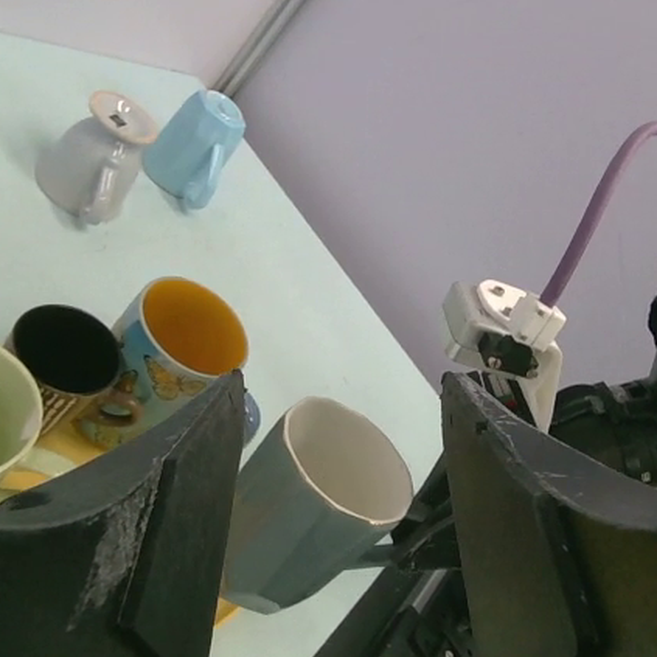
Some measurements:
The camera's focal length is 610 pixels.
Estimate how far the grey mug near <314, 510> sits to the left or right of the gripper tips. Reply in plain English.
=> The horizontal offset in the image from the tool tip to the grey mug near <314, 510> is 0.6 in to the left.
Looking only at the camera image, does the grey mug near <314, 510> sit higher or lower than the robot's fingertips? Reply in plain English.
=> In the camera image, the grey mug near <314, 510> appears lower than the robot's fingertips.
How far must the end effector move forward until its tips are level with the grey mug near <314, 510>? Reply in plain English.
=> The fingertips would draw even with the grey mug near <314, 510> after a forward move of 1.1 in.
